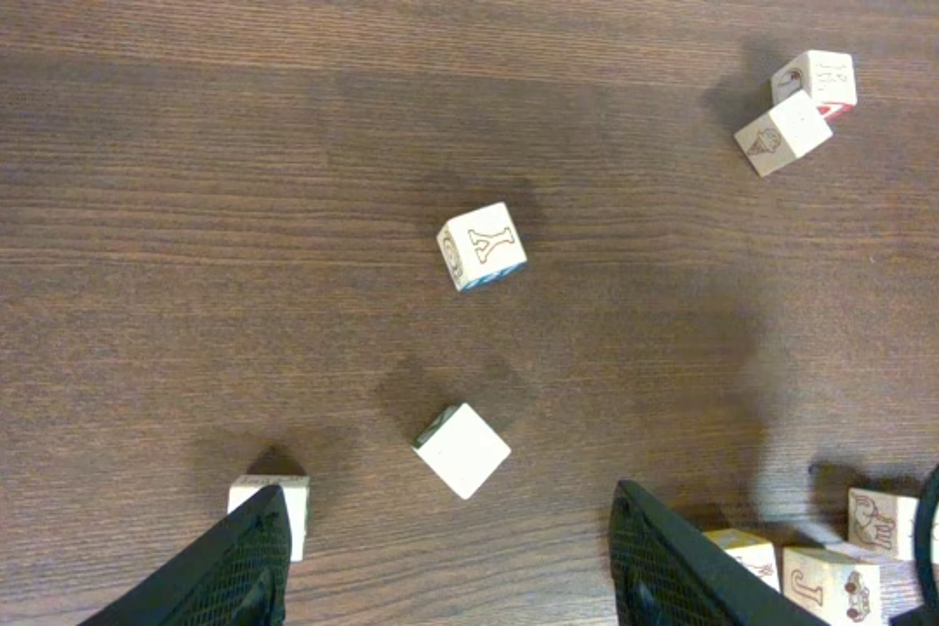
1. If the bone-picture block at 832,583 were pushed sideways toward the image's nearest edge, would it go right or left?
right
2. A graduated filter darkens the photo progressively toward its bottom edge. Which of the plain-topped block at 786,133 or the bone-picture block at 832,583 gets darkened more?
the bone-picture block
